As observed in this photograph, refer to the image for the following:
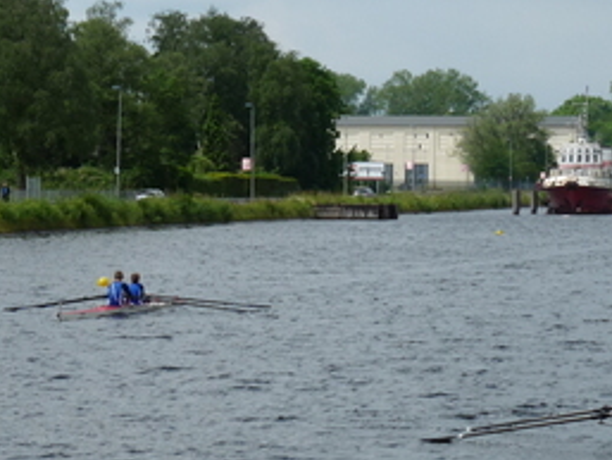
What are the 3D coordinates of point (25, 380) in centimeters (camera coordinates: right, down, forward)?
(-657, 353, 3895)

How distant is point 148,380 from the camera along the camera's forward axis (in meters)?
38.9

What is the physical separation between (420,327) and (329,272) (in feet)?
89.9

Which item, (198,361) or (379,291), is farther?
(379,291)

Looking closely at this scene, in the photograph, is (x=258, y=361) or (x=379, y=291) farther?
(x=379, y=291)

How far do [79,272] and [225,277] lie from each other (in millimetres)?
6586

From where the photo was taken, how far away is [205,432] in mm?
30857

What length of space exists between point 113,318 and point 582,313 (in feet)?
54.5

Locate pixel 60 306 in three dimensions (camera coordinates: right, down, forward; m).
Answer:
(-8.53, 2.67, 57.91)

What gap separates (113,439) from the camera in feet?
98.9

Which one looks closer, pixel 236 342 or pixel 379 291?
pixel 236 342

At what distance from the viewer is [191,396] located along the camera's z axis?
118 feet

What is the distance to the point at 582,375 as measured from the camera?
39.5 m

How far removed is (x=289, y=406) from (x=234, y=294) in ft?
101

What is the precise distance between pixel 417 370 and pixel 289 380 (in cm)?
359

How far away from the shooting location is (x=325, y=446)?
29011 mm

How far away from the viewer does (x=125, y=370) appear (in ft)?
134

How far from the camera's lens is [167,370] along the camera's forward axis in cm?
4084

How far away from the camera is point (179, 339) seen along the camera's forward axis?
159 feet

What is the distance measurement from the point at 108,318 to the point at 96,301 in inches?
235

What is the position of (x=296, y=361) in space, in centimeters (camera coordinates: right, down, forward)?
(-24, 342, 4276)
